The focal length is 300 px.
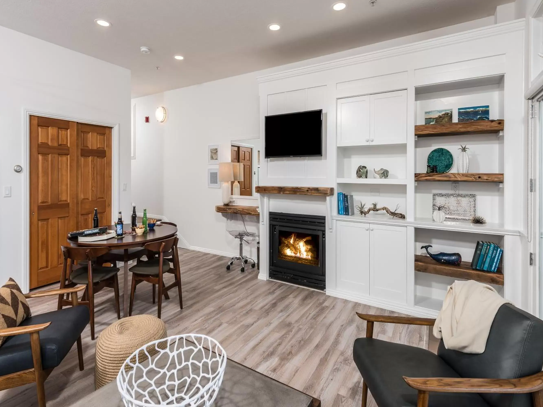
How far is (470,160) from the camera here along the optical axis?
3333 mm

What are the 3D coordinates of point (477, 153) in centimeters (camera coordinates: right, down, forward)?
(220, -53, 331)

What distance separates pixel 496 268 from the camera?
2.98 m

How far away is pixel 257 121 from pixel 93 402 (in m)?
4.30

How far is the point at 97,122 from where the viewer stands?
4.43 m

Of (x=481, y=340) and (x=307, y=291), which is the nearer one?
(x=481, y=340)

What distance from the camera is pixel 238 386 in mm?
1448

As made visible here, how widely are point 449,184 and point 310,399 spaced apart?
297 cm

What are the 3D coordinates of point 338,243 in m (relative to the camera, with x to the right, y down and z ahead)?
(0.82, 0.49, 3.77)

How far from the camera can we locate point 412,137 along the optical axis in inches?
130

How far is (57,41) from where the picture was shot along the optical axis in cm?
383

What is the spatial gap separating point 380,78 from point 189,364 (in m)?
3.36

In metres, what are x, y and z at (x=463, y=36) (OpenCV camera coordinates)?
(1.87, -1.63, 3.02)

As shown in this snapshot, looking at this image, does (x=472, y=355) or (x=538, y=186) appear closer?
(x=472, y=355)

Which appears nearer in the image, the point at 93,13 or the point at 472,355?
the point at 472,355

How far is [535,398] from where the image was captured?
1272mm

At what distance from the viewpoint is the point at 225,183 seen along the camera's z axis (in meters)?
5.16

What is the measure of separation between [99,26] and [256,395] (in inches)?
162

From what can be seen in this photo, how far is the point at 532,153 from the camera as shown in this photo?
2640 millimetres

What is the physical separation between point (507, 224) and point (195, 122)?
4.91 m

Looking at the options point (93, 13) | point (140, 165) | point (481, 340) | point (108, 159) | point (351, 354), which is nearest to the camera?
point (481, 340)

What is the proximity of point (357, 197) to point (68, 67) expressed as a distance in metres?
4.34

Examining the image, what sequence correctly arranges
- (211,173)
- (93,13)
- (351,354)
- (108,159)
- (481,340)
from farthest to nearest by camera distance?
(211,173)
(108,159)
(93,13)
(351,354)
(481,340)
